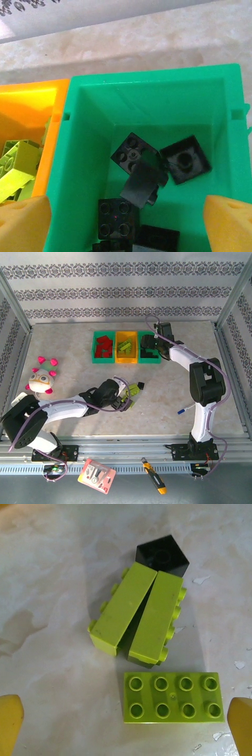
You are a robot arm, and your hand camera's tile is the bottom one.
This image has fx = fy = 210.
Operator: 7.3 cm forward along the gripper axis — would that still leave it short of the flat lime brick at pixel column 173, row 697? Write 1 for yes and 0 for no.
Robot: 0
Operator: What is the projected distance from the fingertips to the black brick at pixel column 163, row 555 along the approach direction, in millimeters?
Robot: 104
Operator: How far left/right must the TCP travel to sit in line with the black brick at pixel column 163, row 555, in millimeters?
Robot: right by 30
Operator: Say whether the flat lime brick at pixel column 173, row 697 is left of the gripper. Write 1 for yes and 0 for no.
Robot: 0
